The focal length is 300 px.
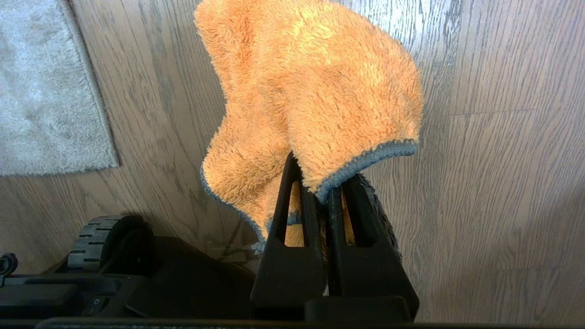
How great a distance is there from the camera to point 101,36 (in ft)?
1.38

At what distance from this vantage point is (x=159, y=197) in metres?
0.52

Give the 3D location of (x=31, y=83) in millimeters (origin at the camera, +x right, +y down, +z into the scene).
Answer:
(-381, -111, 436)

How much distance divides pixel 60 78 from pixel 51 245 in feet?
1.15

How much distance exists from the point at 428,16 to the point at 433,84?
9.3 centimetres

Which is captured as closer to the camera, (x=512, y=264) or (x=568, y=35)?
(x=568, y=35)

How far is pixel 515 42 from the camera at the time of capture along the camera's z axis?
1.321 ft

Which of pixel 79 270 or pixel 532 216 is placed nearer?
pixel 79 270

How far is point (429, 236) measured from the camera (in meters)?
0.54

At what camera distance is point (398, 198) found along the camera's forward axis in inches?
19.83

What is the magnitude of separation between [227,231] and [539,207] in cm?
55.9

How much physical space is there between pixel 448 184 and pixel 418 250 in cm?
14.5

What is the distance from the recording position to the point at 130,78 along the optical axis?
44.1 centimetres

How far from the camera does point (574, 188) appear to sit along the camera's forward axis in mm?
485

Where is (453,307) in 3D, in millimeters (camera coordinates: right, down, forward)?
(348, 313, 601)

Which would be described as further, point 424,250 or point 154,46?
point 424,250

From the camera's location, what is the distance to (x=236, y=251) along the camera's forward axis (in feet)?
1.82
